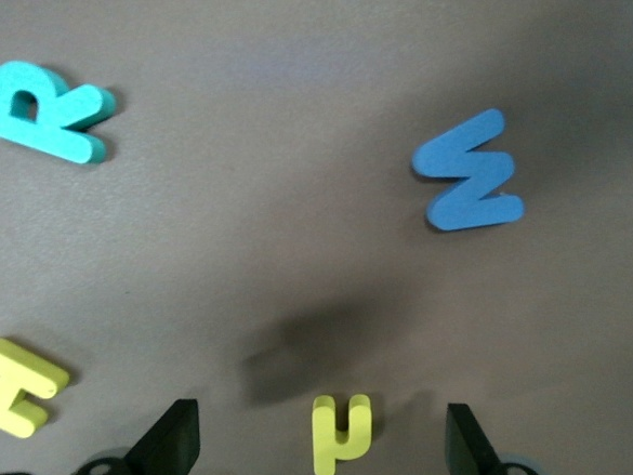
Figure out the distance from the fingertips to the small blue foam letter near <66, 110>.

Approximately 0.141 m

